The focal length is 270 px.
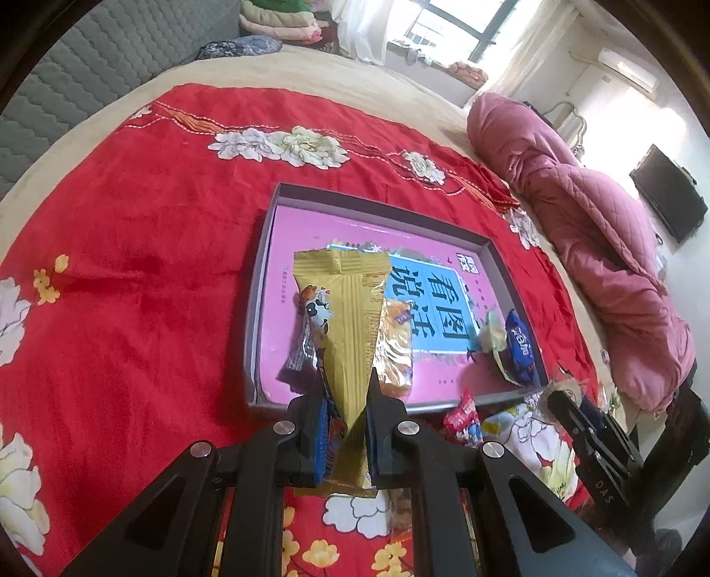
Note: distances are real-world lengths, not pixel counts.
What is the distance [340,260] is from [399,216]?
234 mm

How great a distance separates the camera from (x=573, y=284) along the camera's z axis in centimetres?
53.1

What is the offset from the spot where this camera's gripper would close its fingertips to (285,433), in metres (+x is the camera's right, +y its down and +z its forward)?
(-0.019, 0.004, -0.056)

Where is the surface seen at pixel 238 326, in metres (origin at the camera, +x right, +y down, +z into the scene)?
(-0.085, 0.017, 0.198)

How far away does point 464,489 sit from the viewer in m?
0.064

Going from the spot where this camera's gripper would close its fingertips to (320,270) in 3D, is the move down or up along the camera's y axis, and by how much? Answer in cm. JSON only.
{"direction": "up", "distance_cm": 4.8}

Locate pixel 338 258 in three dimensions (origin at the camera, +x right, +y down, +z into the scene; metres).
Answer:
(-0.004, -0.018, 0.110)

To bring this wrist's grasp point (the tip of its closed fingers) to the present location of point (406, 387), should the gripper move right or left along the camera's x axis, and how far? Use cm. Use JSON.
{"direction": "right", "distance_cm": 4.0}

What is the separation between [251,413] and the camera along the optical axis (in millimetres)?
165

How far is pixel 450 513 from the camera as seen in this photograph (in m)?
0.044

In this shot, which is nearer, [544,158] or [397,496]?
[397,496]

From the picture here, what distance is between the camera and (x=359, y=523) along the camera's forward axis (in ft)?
0.471

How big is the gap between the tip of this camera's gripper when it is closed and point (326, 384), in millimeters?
37

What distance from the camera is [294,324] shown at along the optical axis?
0.700 feet

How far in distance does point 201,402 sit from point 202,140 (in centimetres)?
35.2

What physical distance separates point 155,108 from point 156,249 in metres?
0.349

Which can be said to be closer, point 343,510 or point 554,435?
point 343,510

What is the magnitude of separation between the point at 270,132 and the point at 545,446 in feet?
1.880

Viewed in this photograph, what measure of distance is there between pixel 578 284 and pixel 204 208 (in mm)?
810

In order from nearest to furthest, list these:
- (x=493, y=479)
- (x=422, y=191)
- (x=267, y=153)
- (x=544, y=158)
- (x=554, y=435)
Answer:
(x=493, y=479) → (x=554, y=435) → (x=267, y=153) → (x=422, y=191) → (x=544, y=158)

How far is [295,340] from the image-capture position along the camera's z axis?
0.206 m

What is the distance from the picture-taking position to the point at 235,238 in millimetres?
237

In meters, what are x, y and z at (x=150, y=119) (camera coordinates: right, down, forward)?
(-0.323, -0.300, 0.277)

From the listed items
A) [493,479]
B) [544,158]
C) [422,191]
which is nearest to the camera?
[493,479]

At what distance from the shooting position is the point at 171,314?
0.180 metres

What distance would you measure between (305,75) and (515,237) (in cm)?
78.7

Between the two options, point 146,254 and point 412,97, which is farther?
point 412,97
